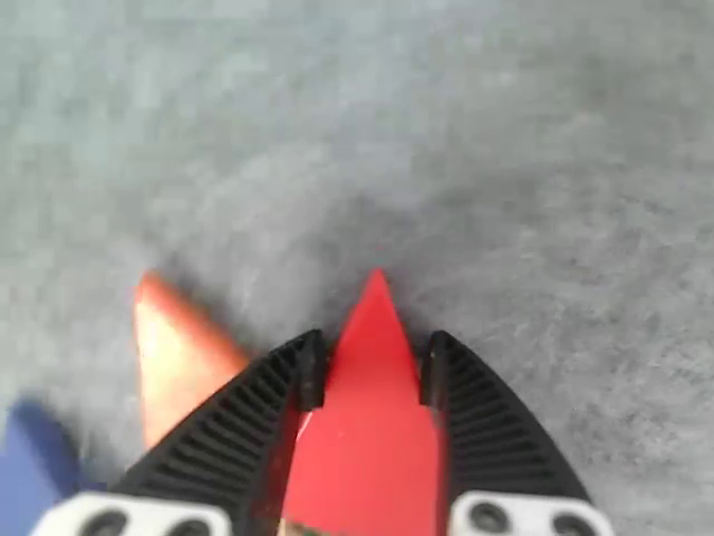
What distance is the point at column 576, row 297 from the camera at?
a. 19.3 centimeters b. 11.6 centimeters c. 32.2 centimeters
b

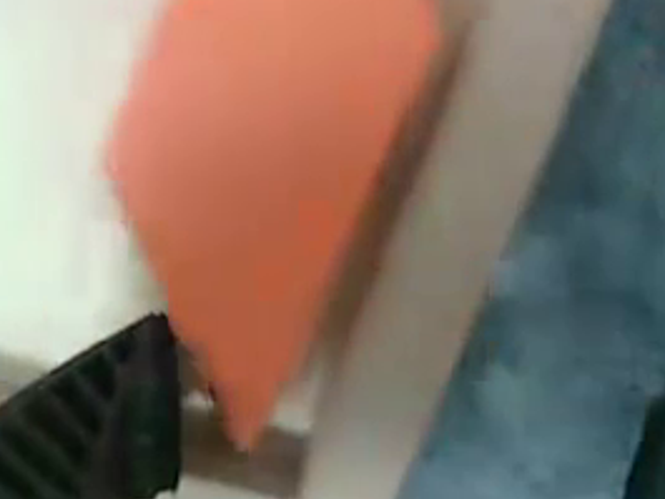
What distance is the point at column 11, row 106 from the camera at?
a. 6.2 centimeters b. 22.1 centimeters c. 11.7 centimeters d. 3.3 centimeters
c

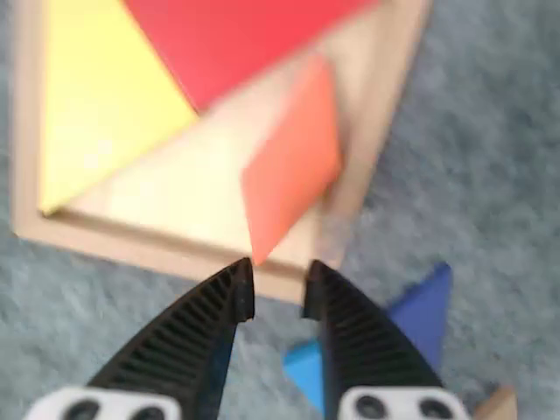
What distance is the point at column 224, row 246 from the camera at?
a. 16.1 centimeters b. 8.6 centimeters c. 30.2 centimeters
a

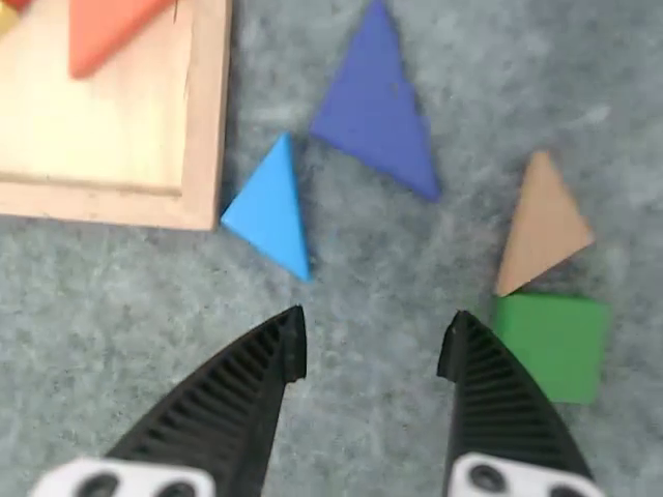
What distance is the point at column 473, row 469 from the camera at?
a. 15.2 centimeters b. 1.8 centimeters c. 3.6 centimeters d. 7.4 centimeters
d

